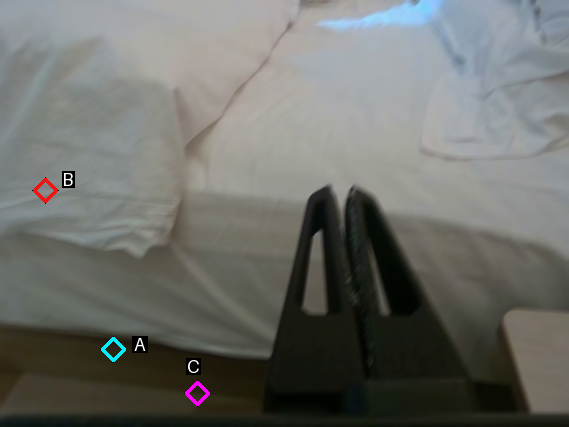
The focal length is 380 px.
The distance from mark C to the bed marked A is 18.7 centimetres.
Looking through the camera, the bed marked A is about 73.1 centimetres away.
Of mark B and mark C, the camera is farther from mark C.
